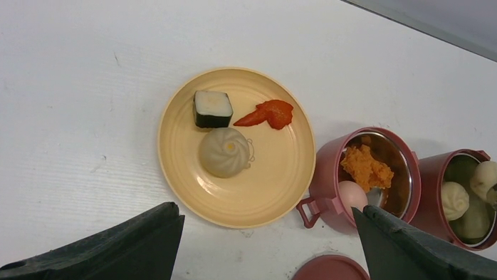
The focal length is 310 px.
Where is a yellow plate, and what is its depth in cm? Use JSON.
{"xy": [243, 201], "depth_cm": 38.8}
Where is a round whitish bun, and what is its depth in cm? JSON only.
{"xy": [454, 196], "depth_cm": 45.2}
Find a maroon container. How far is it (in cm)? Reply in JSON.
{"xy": [429, 221], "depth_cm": 42.4}
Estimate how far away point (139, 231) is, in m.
0.107
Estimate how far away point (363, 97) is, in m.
0.501
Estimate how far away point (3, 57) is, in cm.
31.2
